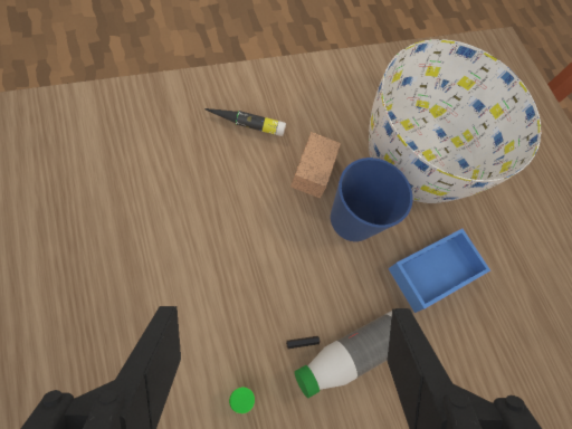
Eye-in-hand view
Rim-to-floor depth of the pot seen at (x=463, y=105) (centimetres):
11 cm
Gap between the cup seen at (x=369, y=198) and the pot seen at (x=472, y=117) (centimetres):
1 cm
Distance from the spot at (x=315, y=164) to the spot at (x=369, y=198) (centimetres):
8 cm
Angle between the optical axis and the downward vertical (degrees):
25°
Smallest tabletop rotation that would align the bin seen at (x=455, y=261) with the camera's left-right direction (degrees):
28°
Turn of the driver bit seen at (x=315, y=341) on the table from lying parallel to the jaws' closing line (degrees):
10°
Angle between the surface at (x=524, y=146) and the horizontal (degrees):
84°
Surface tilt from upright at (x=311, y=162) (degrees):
90°
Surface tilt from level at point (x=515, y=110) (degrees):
83°
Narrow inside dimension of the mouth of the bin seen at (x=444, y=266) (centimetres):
5 cm
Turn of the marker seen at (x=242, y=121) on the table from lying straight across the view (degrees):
11°
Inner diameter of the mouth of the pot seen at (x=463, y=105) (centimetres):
20 cm
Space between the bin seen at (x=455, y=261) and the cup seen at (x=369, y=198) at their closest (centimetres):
4 cm
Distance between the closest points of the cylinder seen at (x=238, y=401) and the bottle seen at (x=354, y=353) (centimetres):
5 cm
